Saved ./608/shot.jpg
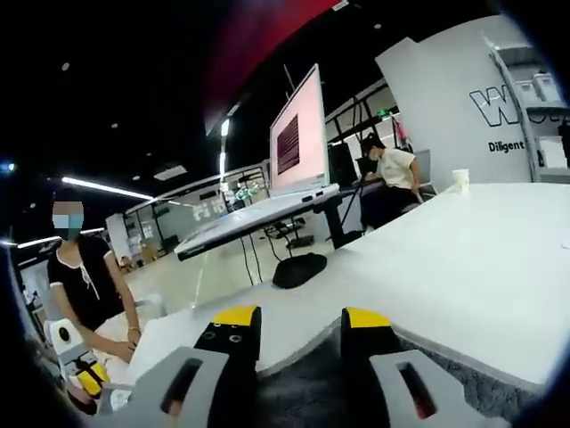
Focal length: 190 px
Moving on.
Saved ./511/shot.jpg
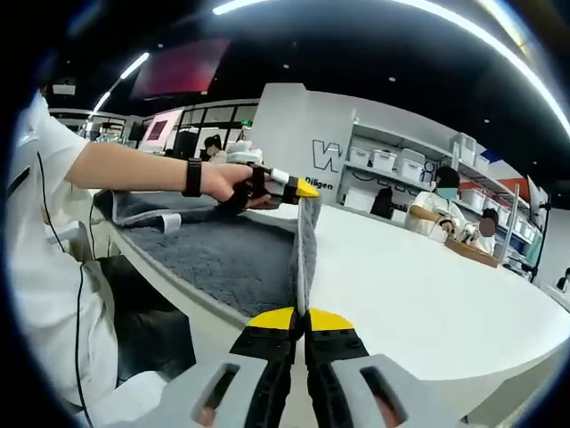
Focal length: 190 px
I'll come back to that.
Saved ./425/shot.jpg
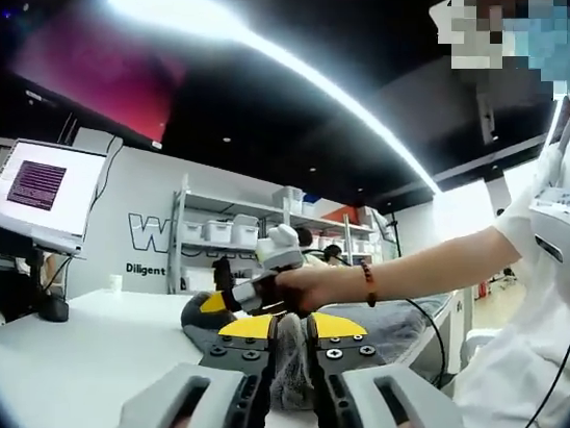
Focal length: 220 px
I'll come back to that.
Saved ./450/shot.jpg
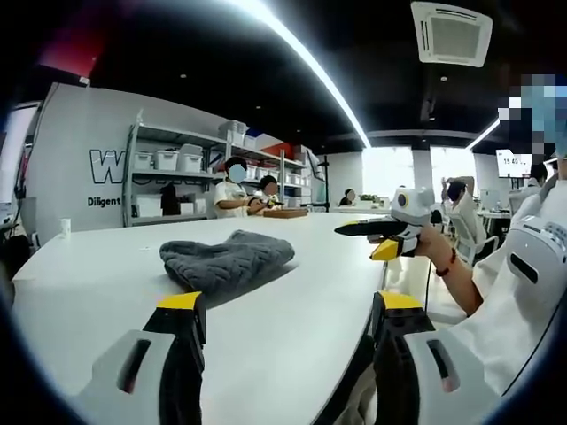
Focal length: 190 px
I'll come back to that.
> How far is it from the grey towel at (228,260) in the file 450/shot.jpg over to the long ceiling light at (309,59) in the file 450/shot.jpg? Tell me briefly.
Estimated: 230.0 centimetres.
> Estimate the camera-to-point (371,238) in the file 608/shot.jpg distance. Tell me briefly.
About 38.7 centimetres from the camera.
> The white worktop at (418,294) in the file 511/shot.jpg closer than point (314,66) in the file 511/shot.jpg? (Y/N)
Y
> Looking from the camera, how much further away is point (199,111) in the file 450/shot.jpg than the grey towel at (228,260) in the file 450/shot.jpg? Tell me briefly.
That's about 250.9 centimetres.
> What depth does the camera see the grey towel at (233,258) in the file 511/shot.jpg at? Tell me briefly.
The grey towel at (233,258) in the file 511/shot.jpg sits about 20.1 centimetres away.
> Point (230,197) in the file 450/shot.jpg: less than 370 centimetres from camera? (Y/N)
Y
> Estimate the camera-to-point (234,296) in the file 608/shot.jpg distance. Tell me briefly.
It's about 29.7 centimetres away.
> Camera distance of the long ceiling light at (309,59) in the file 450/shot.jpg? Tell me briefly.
Around 162.2 centimetres.
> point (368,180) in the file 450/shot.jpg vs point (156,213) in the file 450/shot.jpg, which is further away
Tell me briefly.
Point (368,180) in the file 450/shot.jpg is deeper.
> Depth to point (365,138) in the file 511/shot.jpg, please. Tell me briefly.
It's about 250.6 centimetres away.
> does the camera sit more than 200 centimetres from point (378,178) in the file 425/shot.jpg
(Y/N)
Y
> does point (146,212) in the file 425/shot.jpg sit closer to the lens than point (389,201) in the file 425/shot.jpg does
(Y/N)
Y
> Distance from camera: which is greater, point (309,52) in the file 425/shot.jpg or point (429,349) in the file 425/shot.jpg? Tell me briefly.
Point (309,52) in the file 425/shot.jpg lies farther out.
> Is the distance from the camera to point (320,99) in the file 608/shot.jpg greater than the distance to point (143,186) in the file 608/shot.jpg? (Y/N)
N
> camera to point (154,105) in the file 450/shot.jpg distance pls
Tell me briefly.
Maybe 202.3 centimetres.
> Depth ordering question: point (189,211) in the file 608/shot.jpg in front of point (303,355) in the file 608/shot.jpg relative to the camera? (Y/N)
N
